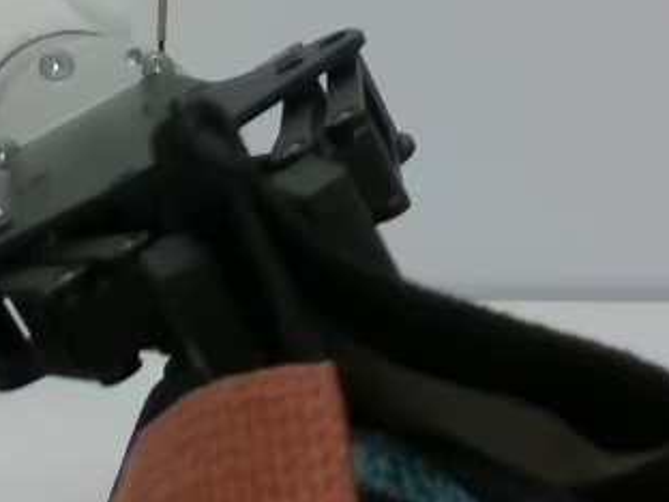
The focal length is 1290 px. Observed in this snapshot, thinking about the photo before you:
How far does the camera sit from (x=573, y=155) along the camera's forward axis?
827 millimetres

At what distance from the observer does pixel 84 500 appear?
0.610 m

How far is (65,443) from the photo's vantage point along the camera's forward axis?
652mm

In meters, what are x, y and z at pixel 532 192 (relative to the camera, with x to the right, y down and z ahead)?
(0.126, -0.038, 0.833)

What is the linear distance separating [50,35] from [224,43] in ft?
1.431

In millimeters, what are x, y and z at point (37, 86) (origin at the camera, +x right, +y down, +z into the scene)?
(-75, -42, 326)

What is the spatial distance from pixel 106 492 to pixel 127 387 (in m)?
0.099

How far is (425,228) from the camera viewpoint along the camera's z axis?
832 millimetres

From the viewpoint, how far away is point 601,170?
2.739ft

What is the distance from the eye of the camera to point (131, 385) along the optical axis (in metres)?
0.712

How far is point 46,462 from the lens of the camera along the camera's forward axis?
63.7cm

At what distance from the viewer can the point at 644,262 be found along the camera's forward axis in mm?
868

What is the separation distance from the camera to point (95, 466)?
2.090 feet

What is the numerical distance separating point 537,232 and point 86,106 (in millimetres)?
555

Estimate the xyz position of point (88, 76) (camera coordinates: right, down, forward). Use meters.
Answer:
(-0.063, -0.045, 0.328)
